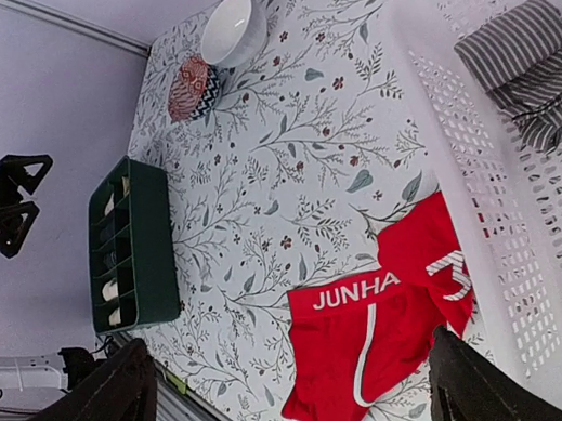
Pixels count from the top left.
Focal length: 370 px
What's the distance from my viewpoint to the grey striped garment located at column 532, row 69?

Roughly 0.249 metres

lateral offset of the grey striped garment located at column 532, row 69 from the gripper fingers?

0.201 metres to the right

